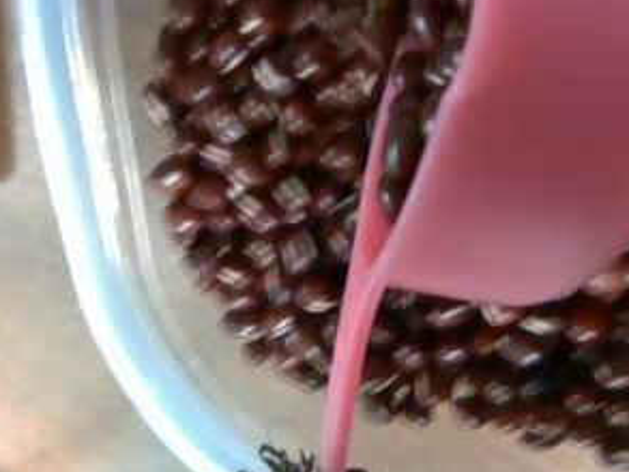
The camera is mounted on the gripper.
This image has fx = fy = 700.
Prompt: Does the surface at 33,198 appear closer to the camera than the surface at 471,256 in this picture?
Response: no

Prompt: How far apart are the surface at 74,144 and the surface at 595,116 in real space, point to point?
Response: ~0.190 meters

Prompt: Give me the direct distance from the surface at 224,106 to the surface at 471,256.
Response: ~0.053 meters

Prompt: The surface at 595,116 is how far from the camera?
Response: ~0.085 meters

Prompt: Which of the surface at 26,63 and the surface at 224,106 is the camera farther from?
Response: the surface at 26,63

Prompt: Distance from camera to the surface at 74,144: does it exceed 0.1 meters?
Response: yes

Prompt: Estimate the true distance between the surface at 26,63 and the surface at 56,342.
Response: ~0.125 meters

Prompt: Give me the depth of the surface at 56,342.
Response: ~0.301 meters

